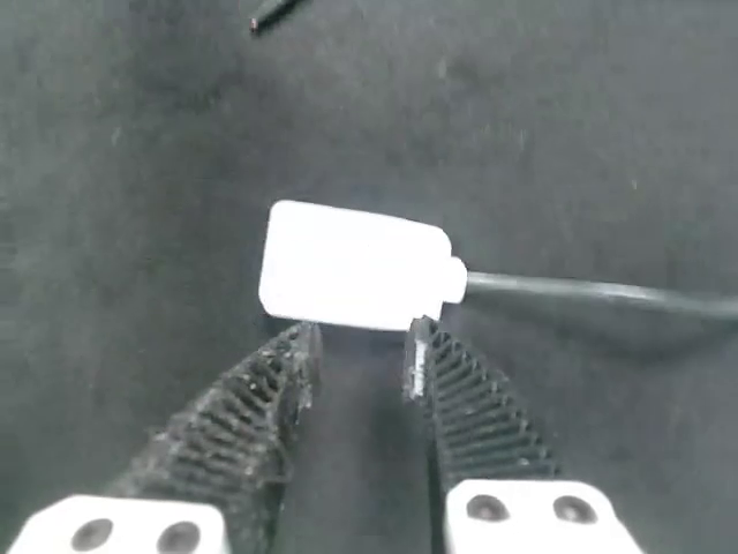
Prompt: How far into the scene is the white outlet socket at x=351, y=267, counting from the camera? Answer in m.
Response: 0.148

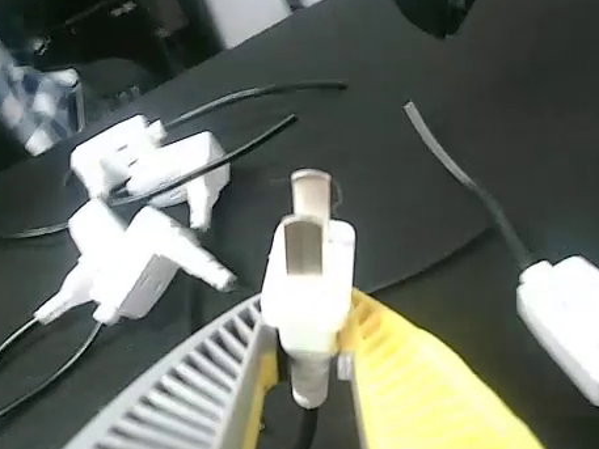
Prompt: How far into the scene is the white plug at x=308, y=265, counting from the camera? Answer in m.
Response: 0.109

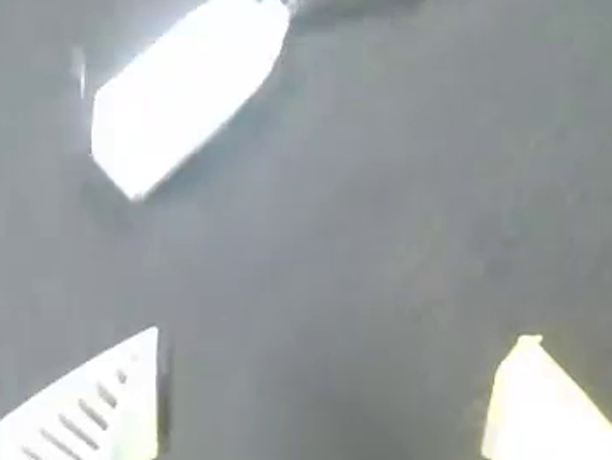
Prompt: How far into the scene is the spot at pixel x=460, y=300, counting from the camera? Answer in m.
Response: 0.226

